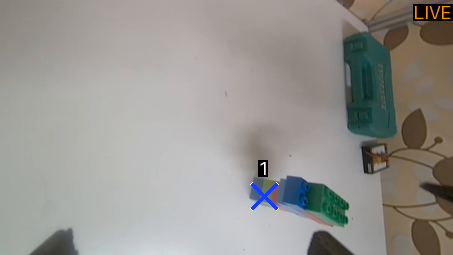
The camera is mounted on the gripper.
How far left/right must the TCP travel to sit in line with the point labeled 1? Right 10.5 centimeters.
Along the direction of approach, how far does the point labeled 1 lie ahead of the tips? 19.5 centimeters.
